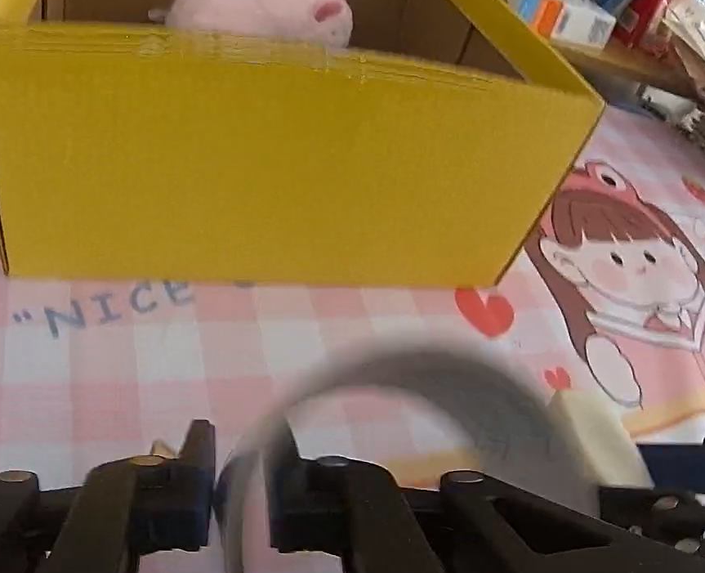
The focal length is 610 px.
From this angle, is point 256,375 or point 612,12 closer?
point 256,375

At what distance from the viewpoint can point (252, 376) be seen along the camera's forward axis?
23.5cm

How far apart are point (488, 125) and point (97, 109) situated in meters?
0.142

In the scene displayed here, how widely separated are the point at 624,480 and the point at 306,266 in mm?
157

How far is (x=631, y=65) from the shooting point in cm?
58.8

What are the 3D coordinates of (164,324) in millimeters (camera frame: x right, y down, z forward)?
(-76, 15, 238)

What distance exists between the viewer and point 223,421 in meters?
0.218

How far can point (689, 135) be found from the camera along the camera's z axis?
0.614 meters

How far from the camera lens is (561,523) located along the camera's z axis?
0.266 feet

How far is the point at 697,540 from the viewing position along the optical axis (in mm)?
135

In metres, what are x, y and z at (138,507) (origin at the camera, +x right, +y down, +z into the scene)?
(-0.032, 0.034, 0.085)

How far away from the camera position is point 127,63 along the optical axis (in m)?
0.168

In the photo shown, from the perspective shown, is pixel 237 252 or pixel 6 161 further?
pixel 237 252

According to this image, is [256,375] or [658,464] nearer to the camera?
[658,464]

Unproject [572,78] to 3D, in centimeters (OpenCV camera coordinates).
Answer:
(10.1, -9.1, 24.9)

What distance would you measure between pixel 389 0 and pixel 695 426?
0.330 meters

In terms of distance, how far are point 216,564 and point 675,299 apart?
33.9 cm

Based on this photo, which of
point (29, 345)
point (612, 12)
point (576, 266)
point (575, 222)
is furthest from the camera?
point (612, 12)

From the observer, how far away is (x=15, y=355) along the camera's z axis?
8.06 inches

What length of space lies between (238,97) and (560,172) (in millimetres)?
148

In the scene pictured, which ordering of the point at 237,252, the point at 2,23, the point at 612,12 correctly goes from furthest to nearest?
the point at 612,12 → the point at 237,252 → the point at 2,23

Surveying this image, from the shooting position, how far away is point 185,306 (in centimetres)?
24.6

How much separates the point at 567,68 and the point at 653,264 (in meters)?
0.200
